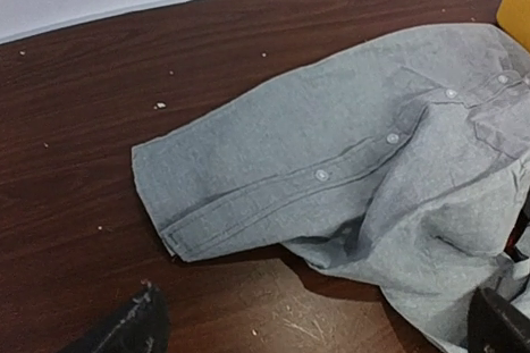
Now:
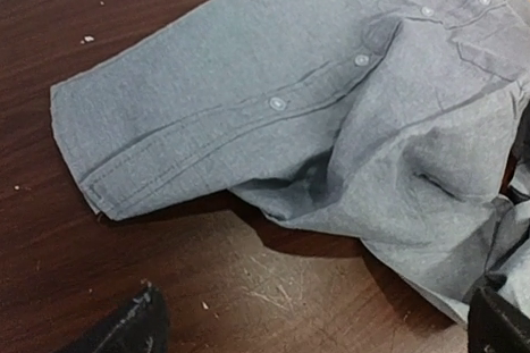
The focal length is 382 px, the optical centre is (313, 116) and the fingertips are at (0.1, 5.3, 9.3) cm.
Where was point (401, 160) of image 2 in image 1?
[418, 227]
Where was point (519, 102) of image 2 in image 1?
[520, 178]
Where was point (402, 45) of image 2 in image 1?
[426, 130]
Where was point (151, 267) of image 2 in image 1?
[212, 300]
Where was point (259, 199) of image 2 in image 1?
[304, 251]
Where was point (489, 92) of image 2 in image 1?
[494, 171]
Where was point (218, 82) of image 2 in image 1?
[274, 154]
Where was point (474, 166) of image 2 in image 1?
[480, 229]
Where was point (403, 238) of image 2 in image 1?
[417, 289]
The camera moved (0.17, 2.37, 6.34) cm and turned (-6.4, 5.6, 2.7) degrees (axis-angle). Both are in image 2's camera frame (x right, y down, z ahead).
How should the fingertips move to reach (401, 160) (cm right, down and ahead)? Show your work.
Match in image 1: (418, 227)
Lens distortion: too large to triangulate
Depth by eye ≈ 22.6 cm
Right of the camera = (x - centre x) · depth / focal length = (401 - 313) · 22.6 / 382 = 5.2 cm
Down from the camera = (y - centre y) · depth / focal length = (160 - 116) · 22.6 / 382 = 2.6 cm
From the fingertips = (right, down, depth) - fingertips = (5.2, 2.6, 22.6) - (0.1, 5.3, 9.3) = (5.1, -2.7, 13.3) cm
Between the fingers? no
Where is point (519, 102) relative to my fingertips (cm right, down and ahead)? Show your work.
Match in image 1: (520, 178)
Lens distortion: too large to triangulate
Depth by eye ≈ 25.9 cm
Right of the camera ≈ 15.5 cm
Down from the camera ≈ -1.0 cm
From the fingertips = (right, down, depth) - fingertips = (15.5, -1.0, 25.9) - (0.1, 5.3, 9.3) = (15.4, -6.3, 16.6) cm
Between the fingers? no
